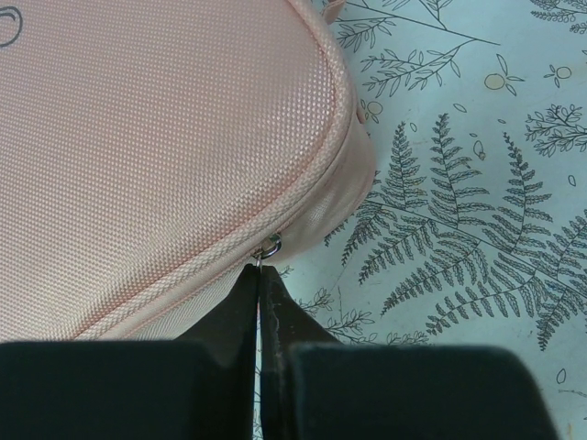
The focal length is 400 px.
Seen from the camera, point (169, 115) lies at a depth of 4.8 inches.
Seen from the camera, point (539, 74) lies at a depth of 7.5 inches.
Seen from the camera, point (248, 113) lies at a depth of 4.6 inches.
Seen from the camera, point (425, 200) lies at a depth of 7.8 inches.
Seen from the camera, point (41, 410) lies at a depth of 1.1 inches.
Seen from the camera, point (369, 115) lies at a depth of 8.3 inches.
